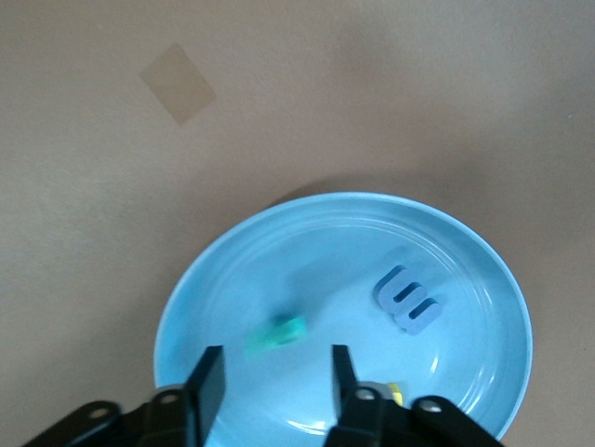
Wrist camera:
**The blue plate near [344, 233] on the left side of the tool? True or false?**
False

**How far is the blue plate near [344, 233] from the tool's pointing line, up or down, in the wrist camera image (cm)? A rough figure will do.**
up by 6

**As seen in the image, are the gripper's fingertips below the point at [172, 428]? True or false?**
False

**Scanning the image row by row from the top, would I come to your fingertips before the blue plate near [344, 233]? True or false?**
False

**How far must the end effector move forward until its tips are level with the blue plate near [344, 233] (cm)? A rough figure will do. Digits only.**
3

